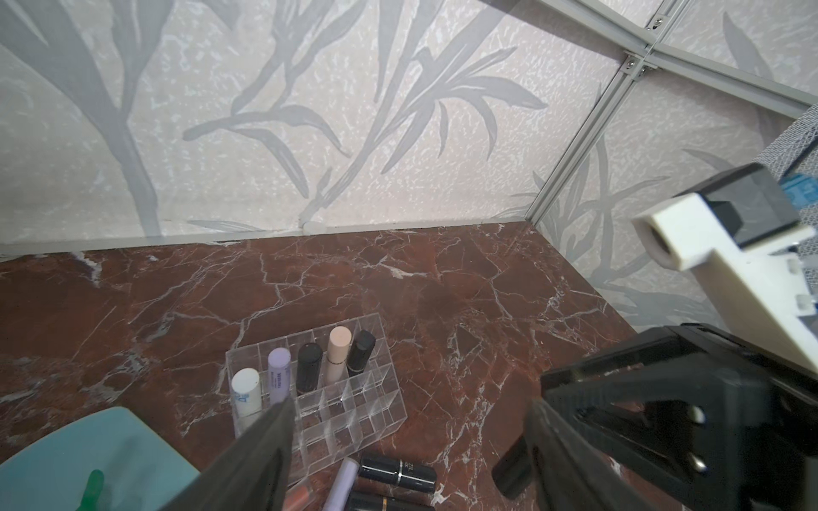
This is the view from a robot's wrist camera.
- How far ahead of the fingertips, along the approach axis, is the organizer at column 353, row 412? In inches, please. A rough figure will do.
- Approx. 5 in.
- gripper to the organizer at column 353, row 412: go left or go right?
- Going by the photo, left.
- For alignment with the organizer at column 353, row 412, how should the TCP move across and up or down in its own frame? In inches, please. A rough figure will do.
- The gripper should go 2 in left and 7 in down.
